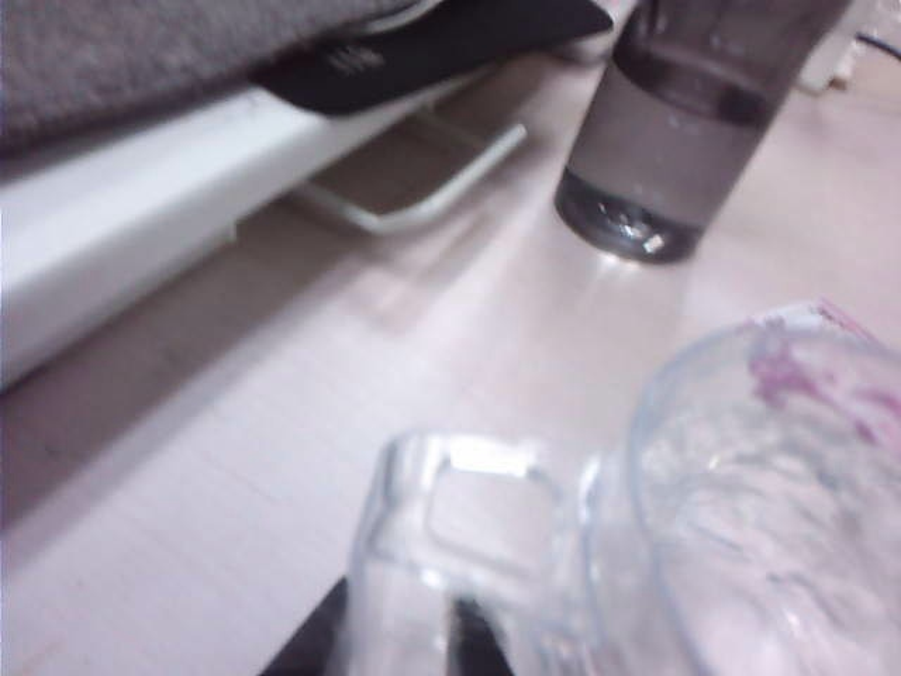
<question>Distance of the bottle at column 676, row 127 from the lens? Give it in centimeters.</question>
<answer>24.4 cm</answer>
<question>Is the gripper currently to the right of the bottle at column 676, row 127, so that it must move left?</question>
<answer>no</answer>
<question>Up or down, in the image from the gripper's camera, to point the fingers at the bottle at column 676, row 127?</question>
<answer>up</answer>
